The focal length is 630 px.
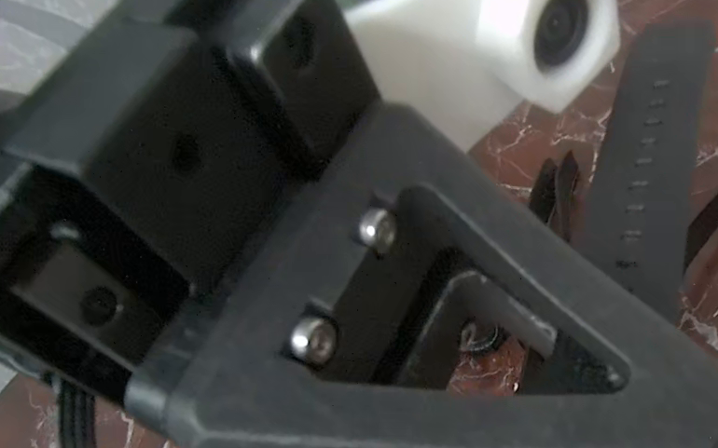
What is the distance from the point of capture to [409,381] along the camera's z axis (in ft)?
0.405

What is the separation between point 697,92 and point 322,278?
9.2 centimetres

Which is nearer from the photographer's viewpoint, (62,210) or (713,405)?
(713,405)

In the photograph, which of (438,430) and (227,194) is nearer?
(438,430)

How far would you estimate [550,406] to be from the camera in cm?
8.8

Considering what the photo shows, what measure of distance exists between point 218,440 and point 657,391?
6.5cm

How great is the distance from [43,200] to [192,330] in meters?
0.025

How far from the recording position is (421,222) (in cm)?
11.9

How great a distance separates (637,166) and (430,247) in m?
0.047

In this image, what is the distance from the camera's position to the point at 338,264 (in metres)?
0.108

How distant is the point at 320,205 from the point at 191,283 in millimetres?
23

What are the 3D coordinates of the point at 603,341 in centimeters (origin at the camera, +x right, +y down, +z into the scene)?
(3.8, 1.7, 9.1)

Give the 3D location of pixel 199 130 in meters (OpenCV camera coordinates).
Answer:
(-0.022, -0.012, 0.108)

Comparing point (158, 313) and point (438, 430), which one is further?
point (158, 313)

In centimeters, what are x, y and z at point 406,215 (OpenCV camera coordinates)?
(0.9, -0.1, 11.5)

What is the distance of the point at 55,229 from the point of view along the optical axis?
105 millimetres

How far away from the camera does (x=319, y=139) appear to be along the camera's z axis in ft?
0.386

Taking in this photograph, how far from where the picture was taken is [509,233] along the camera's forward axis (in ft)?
0.350

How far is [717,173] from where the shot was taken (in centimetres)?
37.4

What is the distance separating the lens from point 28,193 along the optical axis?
0.101 m

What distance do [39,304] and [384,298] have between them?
49 millimetres
